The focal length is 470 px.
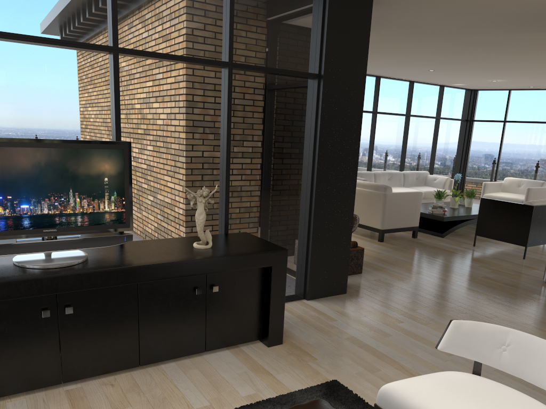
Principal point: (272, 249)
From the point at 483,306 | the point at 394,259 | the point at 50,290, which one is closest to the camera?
the point at 50,290

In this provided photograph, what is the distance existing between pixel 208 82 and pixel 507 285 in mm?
3929

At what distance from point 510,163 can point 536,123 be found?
3.30 feet

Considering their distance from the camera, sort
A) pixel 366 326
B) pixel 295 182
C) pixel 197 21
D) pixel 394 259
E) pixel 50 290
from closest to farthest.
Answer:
pixel 50 290
pixel 197 21
pixel 366 326
pixel 295 182
pixel 394 259

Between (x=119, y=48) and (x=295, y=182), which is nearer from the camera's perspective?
(x=119, y=48)

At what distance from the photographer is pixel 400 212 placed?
7202 millimetres

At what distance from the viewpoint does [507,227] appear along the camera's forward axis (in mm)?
6680

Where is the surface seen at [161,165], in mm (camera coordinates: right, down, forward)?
(-835, -633, 3537)

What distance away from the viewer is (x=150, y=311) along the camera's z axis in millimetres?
3002

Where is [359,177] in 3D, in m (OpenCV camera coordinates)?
(1.72, -1.45, 9.41)

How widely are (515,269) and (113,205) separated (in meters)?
5.12

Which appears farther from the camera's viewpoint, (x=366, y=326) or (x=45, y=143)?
(x=366, y=326)

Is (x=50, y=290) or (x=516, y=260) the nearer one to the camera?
(x=50, y=290)

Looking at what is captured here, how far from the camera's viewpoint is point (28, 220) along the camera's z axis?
2.70 metres

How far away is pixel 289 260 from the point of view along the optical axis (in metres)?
4.39

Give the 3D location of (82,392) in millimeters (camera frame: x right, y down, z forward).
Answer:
(-1128, 846, 2786)

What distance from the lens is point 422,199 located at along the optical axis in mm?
9690

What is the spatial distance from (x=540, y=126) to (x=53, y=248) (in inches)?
429

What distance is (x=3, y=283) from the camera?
243 cm

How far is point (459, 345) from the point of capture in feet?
7.75

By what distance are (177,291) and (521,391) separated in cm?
232

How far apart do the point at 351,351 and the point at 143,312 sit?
5.02 feet

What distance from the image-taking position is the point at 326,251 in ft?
14.7
